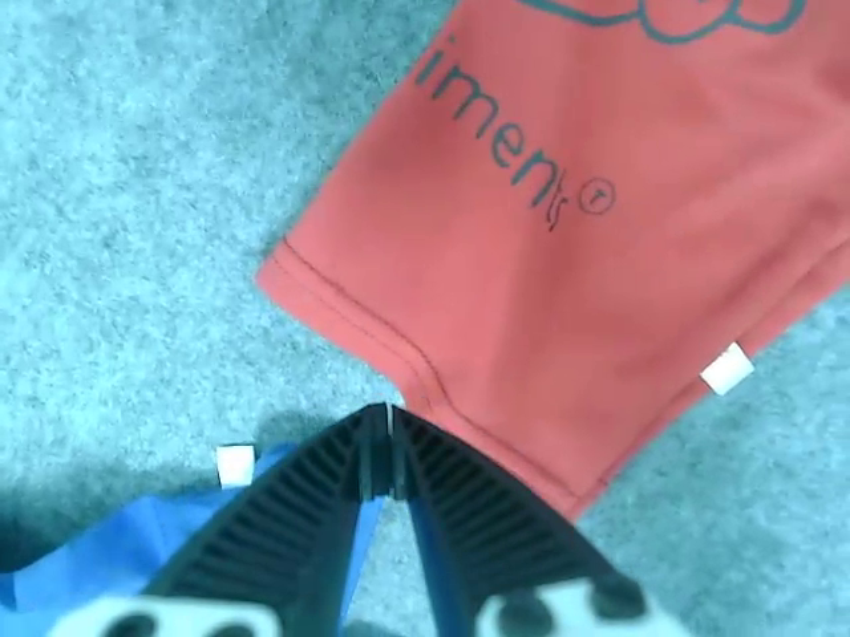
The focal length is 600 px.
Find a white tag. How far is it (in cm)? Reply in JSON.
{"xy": [235, 462], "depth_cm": 21.4}
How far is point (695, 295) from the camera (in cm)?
18.8
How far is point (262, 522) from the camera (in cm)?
9.4
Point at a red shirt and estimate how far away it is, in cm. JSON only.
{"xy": [598, 266], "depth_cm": 18.6}
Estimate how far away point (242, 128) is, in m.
0.18
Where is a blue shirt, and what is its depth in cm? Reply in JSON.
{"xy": [93, 584], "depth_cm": 20.5}
